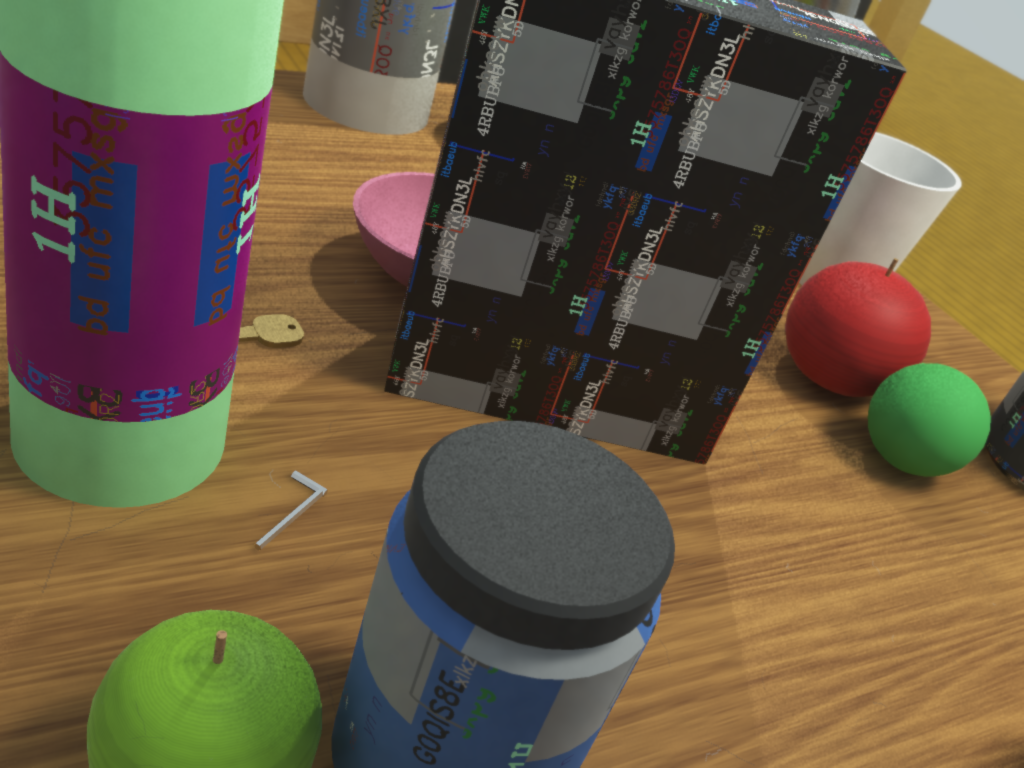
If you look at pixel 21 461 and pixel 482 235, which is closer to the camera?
pixel 21 461

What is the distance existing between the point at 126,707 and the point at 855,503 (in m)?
0.35

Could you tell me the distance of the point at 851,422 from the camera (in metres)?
0.53

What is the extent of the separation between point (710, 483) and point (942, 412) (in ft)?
0.39

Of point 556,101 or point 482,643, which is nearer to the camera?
point 482,643

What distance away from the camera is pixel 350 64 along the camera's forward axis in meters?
0.64

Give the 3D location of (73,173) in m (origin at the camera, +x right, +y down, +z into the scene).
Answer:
(-0.122, -0.059, 0.277)

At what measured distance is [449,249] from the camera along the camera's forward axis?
1.319ft

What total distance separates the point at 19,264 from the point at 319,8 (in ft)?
1.29

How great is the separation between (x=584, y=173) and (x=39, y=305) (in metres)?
0.20

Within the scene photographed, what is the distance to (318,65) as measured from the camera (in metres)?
0.65

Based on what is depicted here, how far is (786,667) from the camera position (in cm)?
37.8

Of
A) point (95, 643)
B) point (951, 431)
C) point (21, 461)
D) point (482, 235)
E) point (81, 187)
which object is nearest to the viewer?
point (81, 187)

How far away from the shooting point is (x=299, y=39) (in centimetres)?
262.0

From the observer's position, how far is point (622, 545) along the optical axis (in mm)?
240

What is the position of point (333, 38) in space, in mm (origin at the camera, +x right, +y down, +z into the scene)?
(-114, -220, 634)

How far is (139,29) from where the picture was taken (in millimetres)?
254
